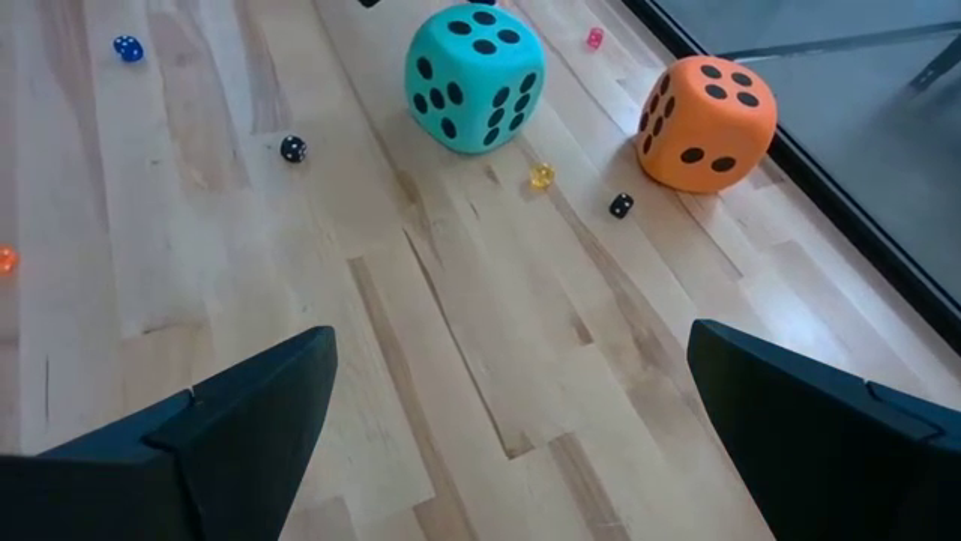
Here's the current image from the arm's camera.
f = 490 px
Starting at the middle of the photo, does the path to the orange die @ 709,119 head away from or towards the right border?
towards
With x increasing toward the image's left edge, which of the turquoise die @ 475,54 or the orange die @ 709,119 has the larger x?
the turquoise die
